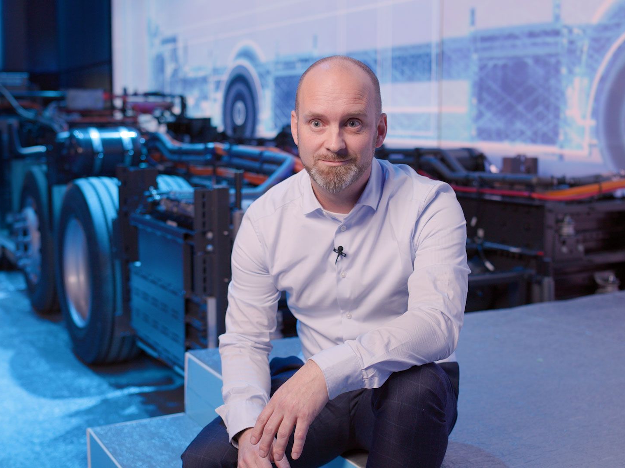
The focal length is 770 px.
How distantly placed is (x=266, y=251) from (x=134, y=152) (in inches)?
118

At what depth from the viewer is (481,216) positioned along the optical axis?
3.73 meters

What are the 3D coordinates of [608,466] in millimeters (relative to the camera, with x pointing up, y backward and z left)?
(-509, -1704, -648)

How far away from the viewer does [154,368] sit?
411cm

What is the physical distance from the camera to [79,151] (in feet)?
14.4

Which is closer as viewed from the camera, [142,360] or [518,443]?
[518,443]

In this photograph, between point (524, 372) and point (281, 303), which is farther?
point (281, 303)

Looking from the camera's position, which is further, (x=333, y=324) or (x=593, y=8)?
(x=593, y=8)

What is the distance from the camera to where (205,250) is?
294cm

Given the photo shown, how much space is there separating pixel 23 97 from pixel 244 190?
3900mm

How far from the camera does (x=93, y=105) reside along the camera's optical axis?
5.88 m

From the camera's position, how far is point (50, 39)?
28.9 ft

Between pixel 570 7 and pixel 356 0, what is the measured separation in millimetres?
1939

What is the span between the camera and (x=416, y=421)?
138 cm

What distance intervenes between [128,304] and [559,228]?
6.81 ft

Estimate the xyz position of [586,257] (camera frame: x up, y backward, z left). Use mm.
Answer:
(-103, -3437, -1209)

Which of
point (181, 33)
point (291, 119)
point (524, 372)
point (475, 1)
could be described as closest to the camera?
point (291, 119)

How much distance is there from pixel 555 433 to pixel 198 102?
22.2 feet

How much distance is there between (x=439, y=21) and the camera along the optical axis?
489 cm

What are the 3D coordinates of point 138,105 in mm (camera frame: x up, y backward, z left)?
(1073, -6392, 1449)

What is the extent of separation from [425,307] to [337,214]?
0.30 metres

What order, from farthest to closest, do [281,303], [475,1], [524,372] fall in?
[475,1] → [281,303] → [524,372]

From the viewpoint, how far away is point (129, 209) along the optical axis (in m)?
3.66
